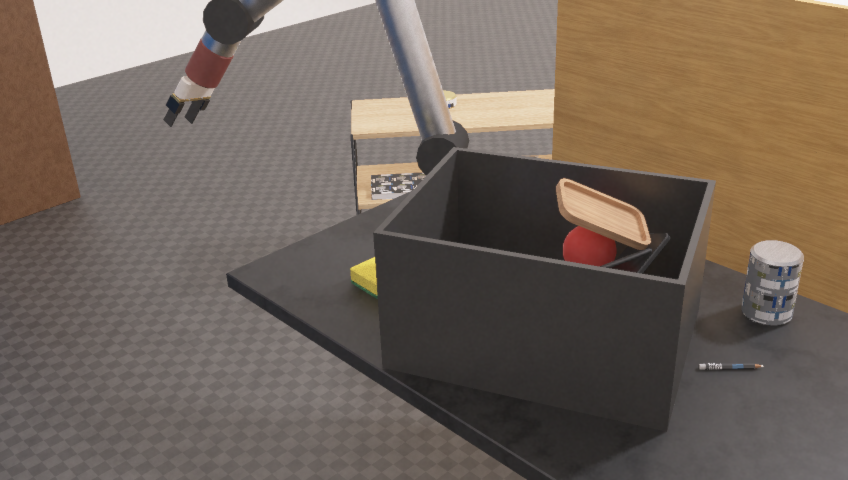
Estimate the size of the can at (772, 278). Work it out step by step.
True size ≈ 12.5 cm
Endpoints: (765, 324), (779, 241)
Size in pixels = √((779 − 765)² + (324 − 241)²) = 84 px
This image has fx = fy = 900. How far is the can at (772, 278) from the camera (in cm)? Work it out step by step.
Distance from the camera = focal length × true size ÷ size in pixels = 900 × 12.5 ÷ 84 = 133.9 cm
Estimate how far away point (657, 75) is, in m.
1.835
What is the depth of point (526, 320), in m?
1.160
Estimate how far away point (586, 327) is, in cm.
113.0
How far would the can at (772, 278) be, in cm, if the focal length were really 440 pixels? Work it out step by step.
Distance from the camera = focal length × true size ÷ size in pixels = 440 × 12.5 ÷ 84 = 65.5 cm
